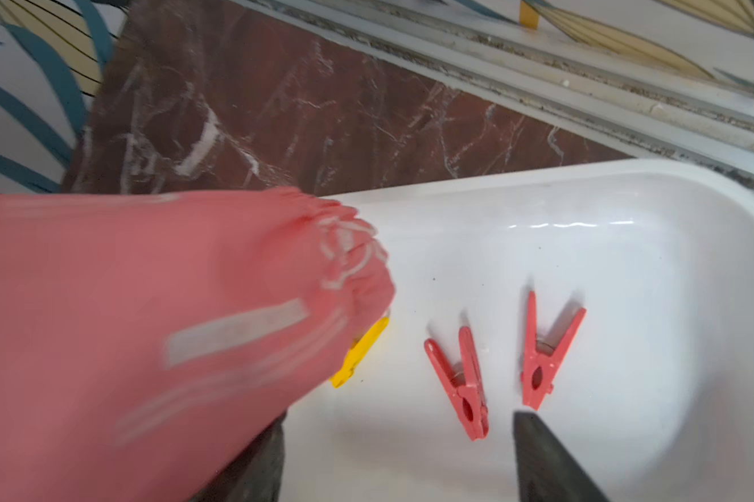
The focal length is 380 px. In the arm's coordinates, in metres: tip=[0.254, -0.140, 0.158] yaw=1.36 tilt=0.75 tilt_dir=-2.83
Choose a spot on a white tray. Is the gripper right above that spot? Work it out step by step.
White tray: at (689, 408)
Spot straight below the gripper: (501, 351)
Offset right in the image ≈ 0.086 m
Offset up in the image ≈ -0.017 m
Image right, in the arm's axes = (cos(yaw), sin(yaw)) = (cos(1.36), sin(1.36)) = (0.209, 0.978)
Image up, in the arm's axes = (-sin(yaw), cos(yaw)) = (-0.978, 0.209)
Move = offset right × image right + offset up × image up = 0.086 × (0.209, 0.978) + (-0.017) × (-0.978, 0.209) = (0.035, 0.081) m
Target = tip + move = (0.254, -0.140) + (0.035, 0.081) = (0.289, -0.059) m
Distance to move = √(0.035² + 0.081²) = 0.088 m
Lined up (within 0.02 m)? 0.088 ≥ 0.02, so no
